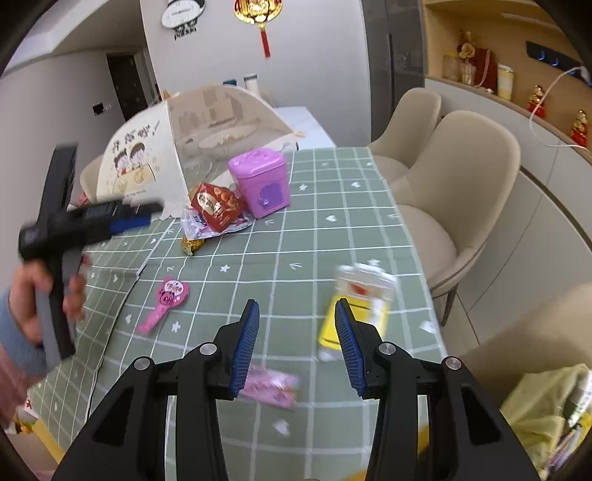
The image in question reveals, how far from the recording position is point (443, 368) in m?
0.061

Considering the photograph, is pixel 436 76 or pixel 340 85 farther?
pixel 340 85

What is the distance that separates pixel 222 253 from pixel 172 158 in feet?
0.855

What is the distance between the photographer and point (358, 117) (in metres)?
1.760

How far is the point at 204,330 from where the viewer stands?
24.2 cm

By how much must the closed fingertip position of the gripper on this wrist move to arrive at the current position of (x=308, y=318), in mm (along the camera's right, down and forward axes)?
(12, 38, 110)

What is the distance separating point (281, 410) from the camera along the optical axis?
0.568 feet

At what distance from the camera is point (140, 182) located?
16.77 inches

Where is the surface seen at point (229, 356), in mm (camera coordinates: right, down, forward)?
(-25, 40, 76)

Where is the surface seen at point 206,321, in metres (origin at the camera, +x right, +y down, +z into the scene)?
(-0.108, 0.087, 0.250)

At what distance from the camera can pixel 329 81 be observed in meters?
1.520

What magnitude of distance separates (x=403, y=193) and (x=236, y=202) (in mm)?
753

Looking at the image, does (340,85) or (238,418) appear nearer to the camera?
(238,418)

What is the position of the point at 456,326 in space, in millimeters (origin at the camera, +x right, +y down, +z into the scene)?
(786, 381, 877)

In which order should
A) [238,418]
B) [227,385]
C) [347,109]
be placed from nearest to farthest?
1. [227,385]
2. [238,418]
3. [347,109]

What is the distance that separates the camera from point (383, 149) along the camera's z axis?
3.750ft

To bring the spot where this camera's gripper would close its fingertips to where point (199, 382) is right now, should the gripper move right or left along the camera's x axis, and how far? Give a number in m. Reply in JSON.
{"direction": "left", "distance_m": 0.032}

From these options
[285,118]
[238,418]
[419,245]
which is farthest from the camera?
[285,118]

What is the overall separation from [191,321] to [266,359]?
0.358 ft

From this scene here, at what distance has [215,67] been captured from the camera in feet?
4.355

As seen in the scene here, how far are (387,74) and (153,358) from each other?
1.862 metres

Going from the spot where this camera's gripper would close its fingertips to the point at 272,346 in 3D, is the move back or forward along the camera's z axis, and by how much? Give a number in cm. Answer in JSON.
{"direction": "forward", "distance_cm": 9.2}

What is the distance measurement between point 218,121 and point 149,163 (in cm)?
30.0

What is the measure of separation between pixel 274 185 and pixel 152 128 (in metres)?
0.360

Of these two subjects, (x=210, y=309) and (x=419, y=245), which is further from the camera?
(x=419, y=245)

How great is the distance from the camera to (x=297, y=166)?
486 millimetres

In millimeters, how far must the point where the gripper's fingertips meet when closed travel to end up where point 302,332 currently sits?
111
